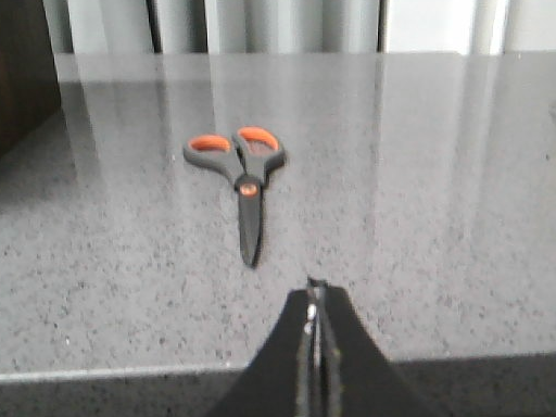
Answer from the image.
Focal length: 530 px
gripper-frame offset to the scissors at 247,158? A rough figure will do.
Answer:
You'd move 5 cm left, 6 cm down and 29 cm forward.
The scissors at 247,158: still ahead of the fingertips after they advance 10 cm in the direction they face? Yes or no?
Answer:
yes
